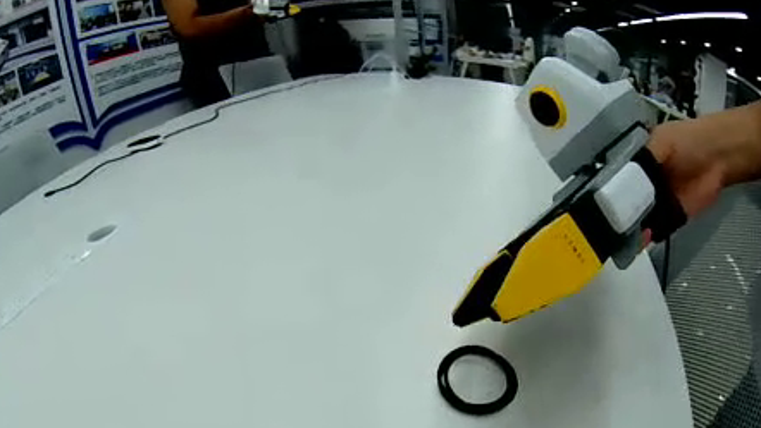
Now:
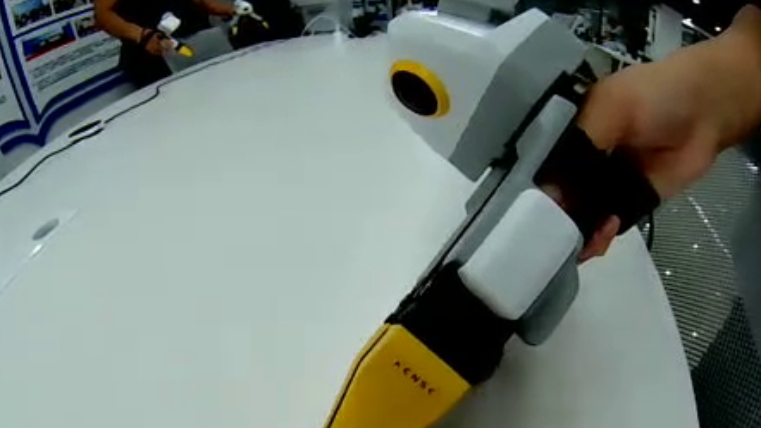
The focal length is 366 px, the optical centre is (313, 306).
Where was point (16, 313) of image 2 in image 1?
[66, 307]
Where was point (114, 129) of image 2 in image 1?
[173, 145]
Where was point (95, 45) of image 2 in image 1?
[157, 58]
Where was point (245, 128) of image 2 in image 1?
[300, 161]
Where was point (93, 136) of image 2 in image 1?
[152, 149]
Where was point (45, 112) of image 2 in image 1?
[103, 118]
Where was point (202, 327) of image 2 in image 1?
[247, 343]
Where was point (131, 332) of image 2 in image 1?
[180, 340]
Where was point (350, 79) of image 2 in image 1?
[407, 118]
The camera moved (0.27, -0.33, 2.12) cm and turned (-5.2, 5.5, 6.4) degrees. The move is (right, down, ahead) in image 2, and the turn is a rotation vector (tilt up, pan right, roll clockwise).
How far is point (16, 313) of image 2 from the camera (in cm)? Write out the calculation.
In image 1: (66, 307)
Lens distortion: too large to triangulate
Depth by eye ~ 24.5 cm
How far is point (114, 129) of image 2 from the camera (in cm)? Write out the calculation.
In image 1: (173, 145)
Lens distortion: too large to triangulate
Depth by eye ~ 60.7 cm
